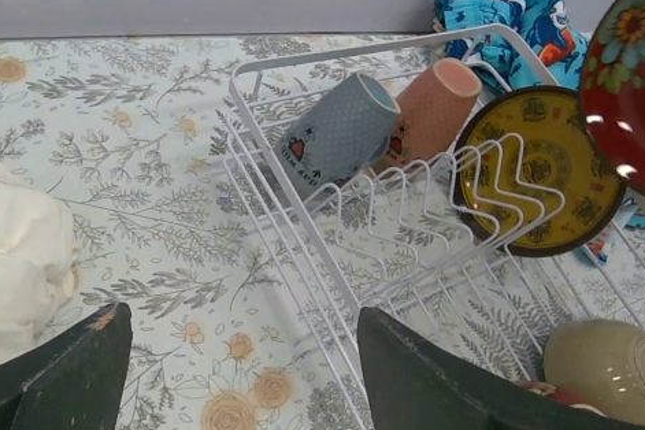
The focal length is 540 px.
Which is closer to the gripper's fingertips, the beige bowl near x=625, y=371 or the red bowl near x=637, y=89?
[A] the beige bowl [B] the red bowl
B
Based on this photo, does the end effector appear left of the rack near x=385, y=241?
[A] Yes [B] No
A
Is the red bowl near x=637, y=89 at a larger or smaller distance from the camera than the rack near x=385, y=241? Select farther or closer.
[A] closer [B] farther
A
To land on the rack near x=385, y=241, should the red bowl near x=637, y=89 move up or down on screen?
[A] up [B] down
B
